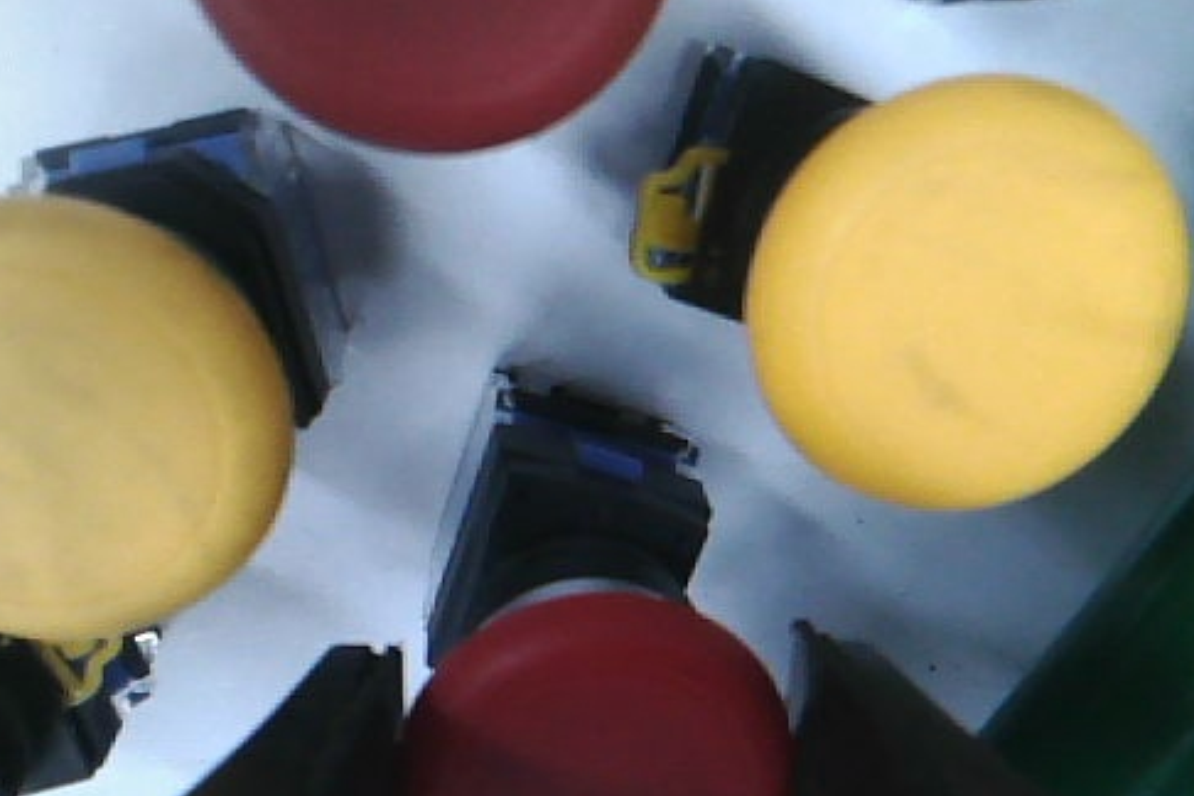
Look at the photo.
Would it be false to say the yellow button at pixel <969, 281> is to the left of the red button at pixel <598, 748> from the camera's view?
Yes.
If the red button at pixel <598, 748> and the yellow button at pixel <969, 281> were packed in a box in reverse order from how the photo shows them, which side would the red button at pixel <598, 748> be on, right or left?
Right.
